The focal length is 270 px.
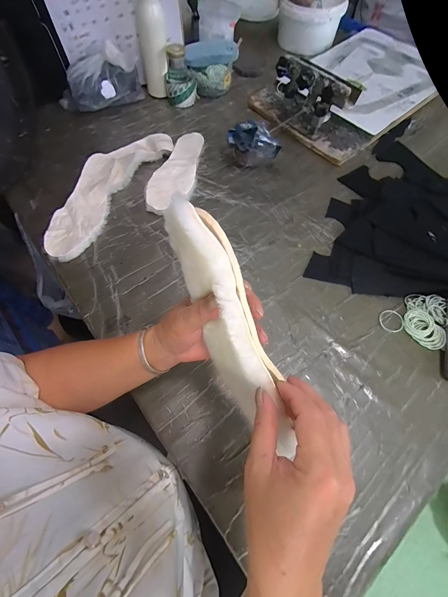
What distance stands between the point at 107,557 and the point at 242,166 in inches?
27.12

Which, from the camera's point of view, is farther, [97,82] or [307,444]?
[97,82]

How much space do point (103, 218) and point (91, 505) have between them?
1.647 feet

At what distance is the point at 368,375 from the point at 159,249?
0.44 metres

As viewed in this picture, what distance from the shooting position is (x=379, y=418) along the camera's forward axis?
0.40 metres

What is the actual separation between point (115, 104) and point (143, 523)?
0.92 metres

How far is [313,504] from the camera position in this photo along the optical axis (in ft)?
0.55

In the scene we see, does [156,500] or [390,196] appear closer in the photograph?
[156,500]

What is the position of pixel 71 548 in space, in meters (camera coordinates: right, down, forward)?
(-0.114, 0.187, 0.200)

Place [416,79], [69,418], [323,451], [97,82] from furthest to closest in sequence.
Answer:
[416,79]
[97,82]
[69,418]
[323,451]

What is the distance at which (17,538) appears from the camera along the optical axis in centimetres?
18.6

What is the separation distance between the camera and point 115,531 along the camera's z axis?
0.22 metres

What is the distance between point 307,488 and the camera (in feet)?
0.56

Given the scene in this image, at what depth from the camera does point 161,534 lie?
23.6 cm

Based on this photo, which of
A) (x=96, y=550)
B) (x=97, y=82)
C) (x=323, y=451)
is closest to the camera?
(x=323, y=451)

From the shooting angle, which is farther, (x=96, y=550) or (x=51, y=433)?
(x=51, y=433)

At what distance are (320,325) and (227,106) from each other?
2.286 ft

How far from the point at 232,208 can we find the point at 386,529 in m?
0.58

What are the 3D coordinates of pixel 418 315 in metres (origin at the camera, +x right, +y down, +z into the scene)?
(0.344, 0.031, 0.473)

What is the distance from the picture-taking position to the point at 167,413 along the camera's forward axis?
1.321 feet

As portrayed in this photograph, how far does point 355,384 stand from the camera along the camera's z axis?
425 mm

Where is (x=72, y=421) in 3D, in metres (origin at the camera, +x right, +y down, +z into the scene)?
(-0.154, 0.125, 0.271)

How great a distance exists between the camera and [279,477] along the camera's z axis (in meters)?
0.18
